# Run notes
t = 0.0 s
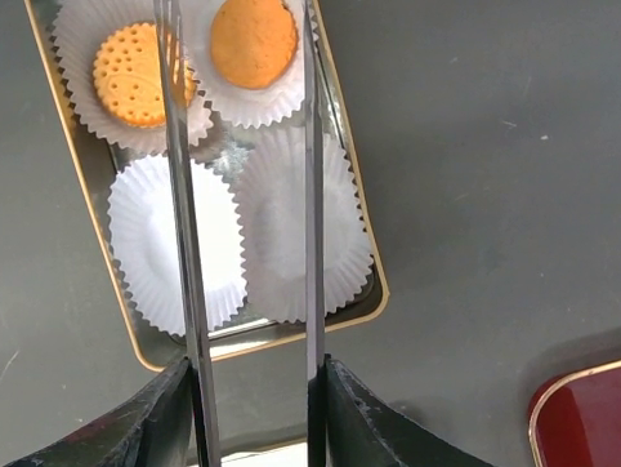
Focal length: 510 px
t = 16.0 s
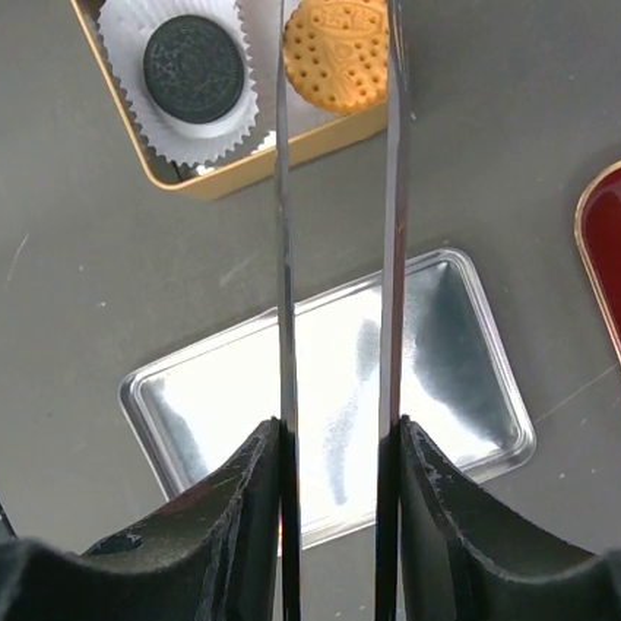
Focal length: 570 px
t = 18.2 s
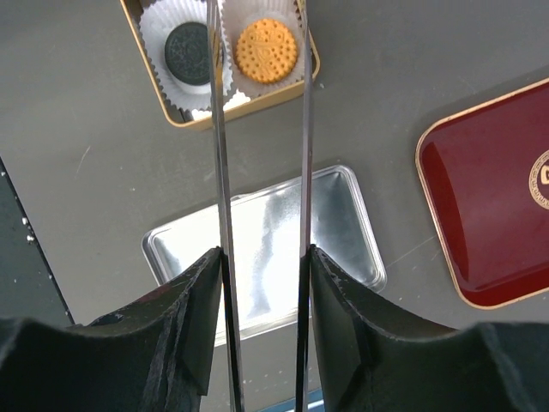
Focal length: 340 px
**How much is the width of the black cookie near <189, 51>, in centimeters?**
3.3 cm.

